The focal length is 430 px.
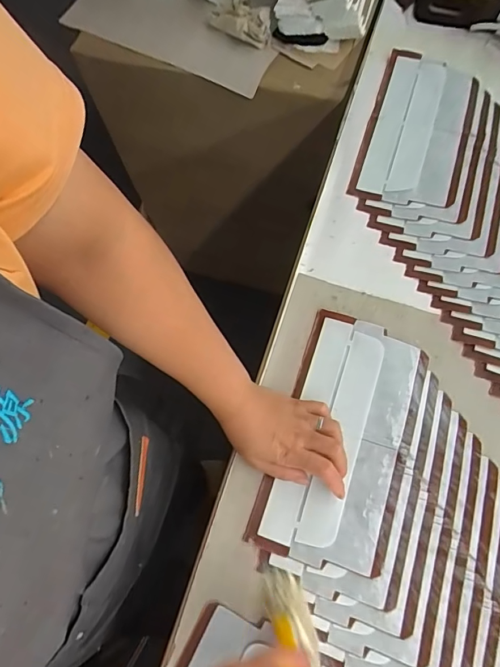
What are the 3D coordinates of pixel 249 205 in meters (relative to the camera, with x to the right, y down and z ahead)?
(-0.001, -0.258, 0.870)

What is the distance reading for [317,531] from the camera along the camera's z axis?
1.332 feet

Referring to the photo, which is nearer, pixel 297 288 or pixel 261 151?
pixel 297 288

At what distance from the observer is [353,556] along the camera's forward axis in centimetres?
39.6

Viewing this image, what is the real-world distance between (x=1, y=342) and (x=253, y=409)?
0.272m

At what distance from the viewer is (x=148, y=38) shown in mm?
783

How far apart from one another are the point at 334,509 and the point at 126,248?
299 millimetres

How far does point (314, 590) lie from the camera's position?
39.2 centimetres

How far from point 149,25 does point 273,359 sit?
2.196 feet

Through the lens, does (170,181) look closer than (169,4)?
No

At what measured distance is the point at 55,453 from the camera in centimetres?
17.5

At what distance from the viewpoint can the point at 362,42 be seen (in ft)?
1.993

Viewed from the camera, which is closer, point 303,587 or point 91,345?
point 91,345

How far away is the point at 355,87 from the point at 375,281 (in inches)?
10.74

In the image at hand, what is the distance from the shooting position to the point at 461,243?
49.2cm

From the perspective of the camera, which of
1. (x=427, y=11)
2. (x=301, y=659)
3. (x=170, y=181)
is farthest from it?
(x=170, y=181)

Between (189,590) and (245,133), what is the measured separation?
653 millimetres

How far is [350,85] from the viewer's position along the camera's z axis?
59.0 centimetres

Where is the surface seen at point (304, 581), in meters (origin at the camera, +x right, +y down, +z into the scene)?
(0.050, 0.227, 0.396)

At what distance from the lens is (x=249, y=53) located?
64.6cm

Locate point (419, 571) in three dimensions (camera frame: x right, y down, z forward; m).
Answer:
(0.153, 0.214, 0.390)

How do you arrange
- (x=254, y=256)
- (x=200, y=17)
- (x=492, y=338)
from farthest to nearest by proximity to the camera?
(x=254, y=256)
(x=200, y=17)
(x=492, y=338)

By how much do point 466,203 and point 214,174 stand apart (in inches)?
19.18
